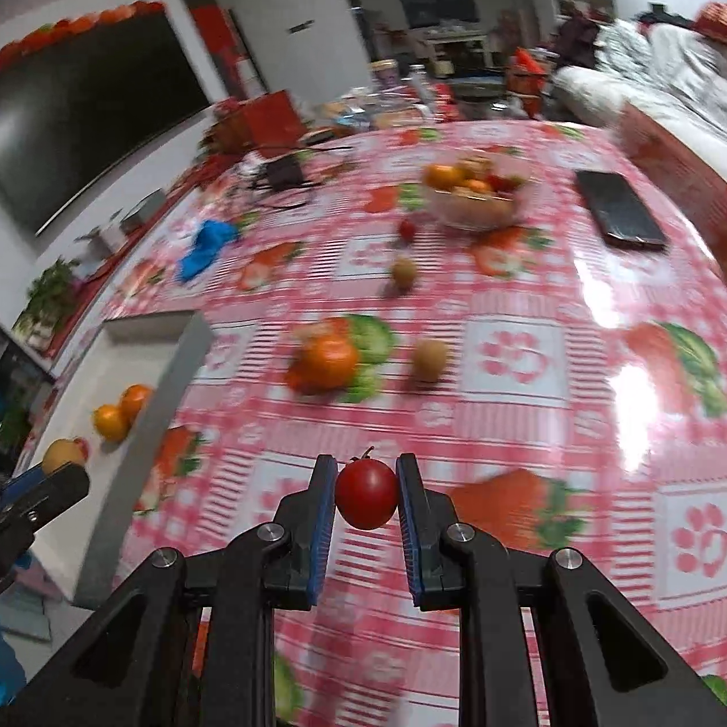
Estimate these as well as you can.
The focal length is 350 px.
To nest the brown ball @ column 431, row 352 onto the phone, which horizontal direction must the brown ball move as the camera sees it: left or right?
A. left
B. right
B. right
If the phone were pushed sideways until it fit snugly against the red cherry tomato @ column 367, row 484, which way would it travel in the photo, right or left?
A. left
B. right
A. left
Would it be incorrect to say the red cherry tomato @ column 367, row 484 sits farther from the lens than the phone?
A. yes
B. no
A. yes
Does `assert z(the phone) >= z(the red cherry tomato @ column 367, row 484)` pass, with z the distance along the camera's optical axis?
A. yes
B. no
A. yes
